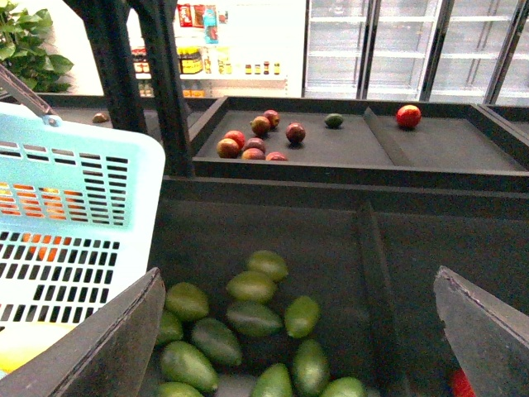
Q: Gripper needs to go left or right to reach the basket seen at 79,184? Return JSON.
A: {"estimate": "left"}
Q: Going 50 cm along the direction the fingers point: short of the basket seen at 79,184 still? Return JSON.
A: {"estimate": false}
